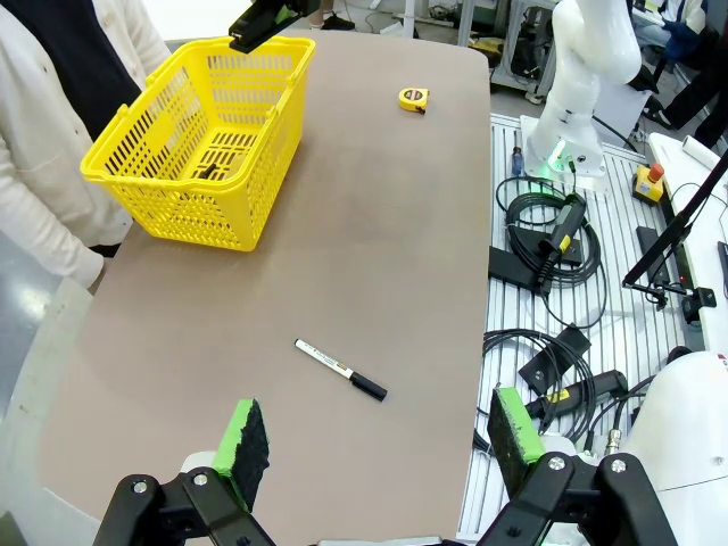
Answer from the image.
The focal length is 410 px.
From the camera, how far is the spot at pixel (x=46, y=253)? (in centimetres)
52.3cm
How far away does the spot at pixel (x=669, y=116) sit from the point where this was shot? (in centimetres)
211.2cm
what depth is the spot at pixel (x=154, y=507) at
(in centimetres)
8.0cm
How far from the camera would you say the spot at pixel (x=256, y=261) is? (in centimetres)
60.3cm
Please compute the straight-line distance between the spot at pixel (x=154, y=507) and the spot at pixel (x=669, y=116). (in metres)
3.188m
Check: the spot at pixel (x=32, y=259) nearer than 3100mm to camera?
yes
